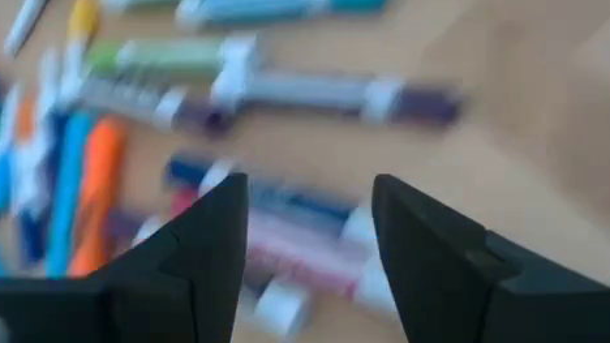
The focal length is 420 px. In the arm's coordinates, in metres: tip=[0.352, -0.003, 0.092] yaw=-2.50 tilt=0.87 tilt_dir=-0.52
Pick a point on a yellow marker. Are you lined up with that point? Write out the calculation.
Yellow marker: at (85, 11)
Spot straight below the gripper: (386, 246)
Gap right in the picture ≈ -0.196 m
Gap up in the picture ≈ 0.176 m
Picture right, in the arm's axes = (cos(yaw), sin(yaw)) = (cos(-2.50), sin(-2.50)) = (-0.801, -0.598)
Picture up, in the arm's axes = (-sin(yaw), cos(yaw)) = (0.598, -0.801)
Move = gap right * picture right + gap up * picture up = -0.196 * (-0.801, -0.598) + 0.176 * (0.598, -0.801) = (0.262, -0.024) m
New position = tip + move = (0.352, -0.003) + (0.262, -0.024) = (0.614, -0.027) m
Distance to move = sqrt(0.262^2 + (-0.024)^2) = 0.263 m
Lined up (within 0.02 m)? 0.263 >= 0.02, so no
